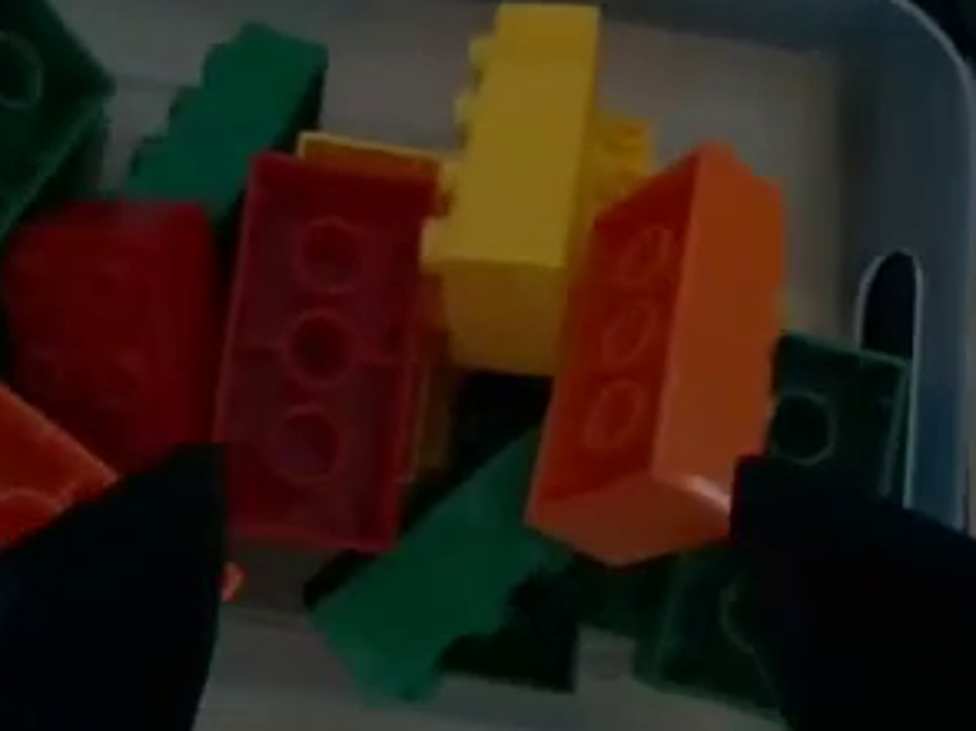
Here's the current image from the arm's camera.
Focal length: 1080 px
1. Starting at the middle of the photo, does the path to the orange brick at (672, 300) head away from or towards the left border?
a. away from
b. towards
a
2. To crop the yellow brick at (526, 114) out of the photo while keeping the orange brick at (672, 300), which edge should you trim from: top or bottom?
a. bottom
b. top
b
